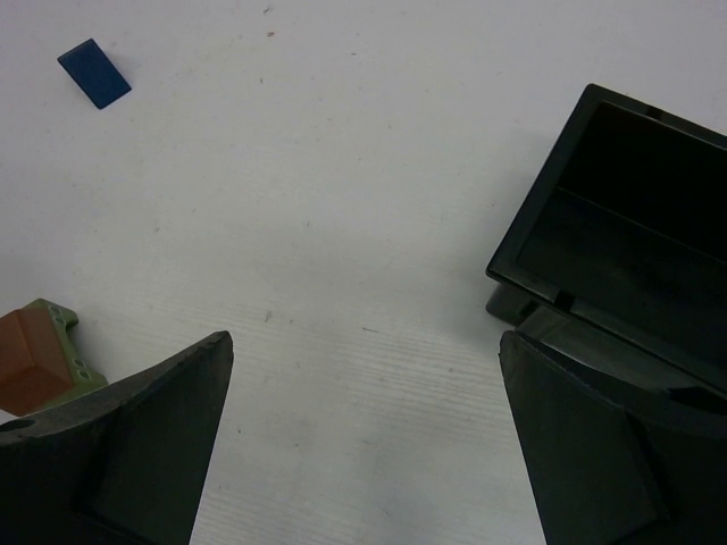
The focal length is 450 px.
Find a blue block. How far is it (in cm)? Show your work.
Location: (86, 65)
Edge pixels: (79, 86), (110, 61)
Size in the image = sqrt((110 - 79)**2 + (86 - 61)**2) = 40 px
True size ~ 2.9 cm
Distance = focal length * true size / size in the image = 450 * 2.9 / 40 = 32.6 cm
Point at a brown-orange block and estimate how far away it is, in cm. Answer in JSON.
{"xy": [34, 368], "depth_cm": 21.6}
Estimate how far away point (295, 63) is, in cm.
33.6
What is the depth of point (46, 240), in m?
0.298
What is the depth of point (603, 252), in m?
0.270
